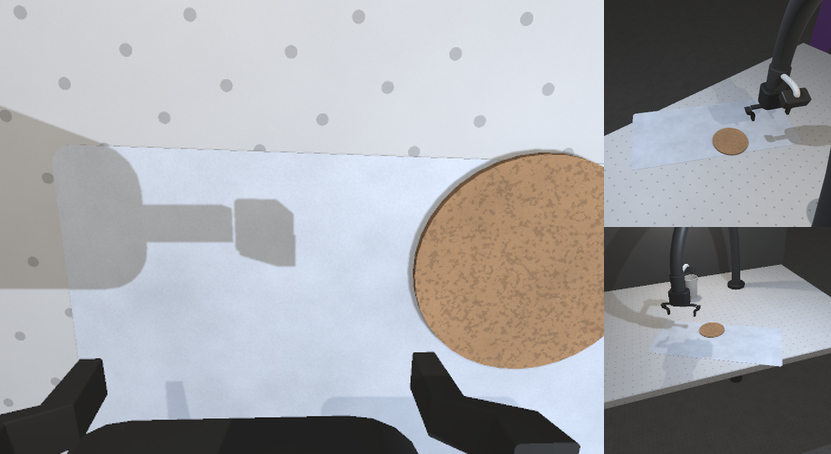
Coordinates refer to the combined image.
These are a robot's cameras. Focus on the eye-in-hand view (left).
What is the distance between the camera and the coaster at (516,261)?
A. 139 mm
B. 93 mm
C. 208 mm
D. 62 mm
C
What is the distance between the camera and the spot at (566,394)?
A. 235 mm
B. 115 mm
A
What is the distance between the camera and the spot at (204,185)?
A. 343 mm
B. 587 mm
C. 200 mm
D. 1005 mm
C
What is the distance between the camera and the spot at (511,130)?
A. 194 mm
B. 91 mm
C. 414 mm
A
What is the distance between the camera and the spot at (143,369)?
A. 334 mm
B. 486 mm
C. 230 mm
C
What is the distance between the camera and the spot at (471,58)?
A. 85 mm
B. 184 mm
B
